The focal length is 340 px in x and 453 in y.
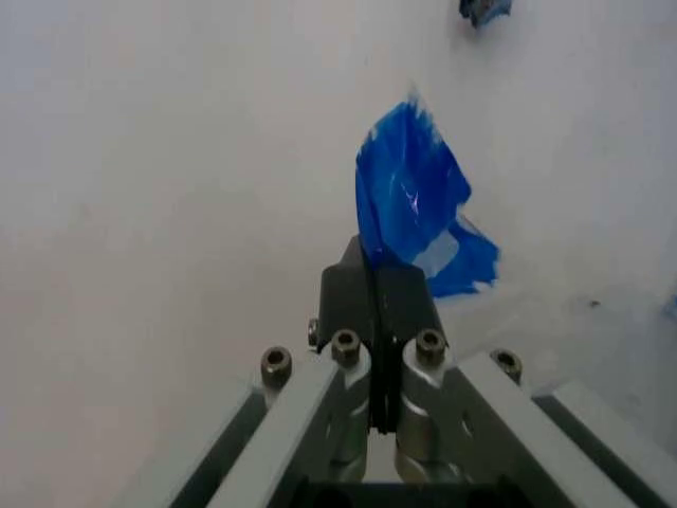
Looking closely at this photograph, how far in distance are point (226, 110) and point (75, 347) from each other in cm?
30.5

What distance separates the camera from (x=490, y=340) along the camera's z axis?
0.52 metres

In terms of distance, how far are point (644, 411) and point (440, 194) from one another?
2.598 ft

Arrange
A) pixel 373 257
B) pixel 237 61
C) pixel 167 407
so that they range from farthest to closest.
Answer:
pixel 167 407
pixel 237 61
pixel 373 257

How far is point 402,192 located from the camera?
0.424ft

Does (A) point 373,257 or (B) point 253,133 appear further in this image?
(B) point 253,133

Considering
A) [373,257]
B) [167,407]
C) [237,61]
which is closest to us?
[373,257]

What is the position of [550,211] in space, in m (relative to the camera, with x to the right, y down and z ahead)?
(0.309, -0.049, 0.487)

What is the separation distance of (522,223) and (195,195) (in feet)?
1.45

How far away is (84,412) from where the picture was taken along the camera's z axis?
46.6cm

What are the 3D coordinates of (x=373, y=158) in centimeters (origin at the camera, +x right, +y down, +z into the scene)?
(1.5, -2.9, 13.2)

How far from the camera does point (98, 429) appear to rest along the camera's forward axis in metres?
0.48

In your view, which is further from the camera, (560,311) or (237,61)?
(560,311)

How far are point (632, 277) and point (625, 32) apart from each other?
0.29 meters

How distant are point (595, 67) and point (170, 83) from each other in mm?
519

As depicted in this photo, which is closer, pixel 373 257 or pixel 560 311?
pixel 373 257

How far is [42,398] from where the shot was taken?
1.479ft

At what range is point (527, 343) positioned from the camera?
55.1cm

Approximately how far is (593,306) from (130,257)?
688 mm

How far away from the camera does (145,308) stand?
0.44 m

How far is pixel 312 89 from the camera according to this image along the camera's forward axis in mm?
393

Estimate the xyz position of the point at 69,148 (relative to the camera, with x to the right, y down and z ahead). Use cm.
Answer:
(-29.3, -8.9, 37.1)

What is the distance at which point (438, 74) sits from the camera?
409mm
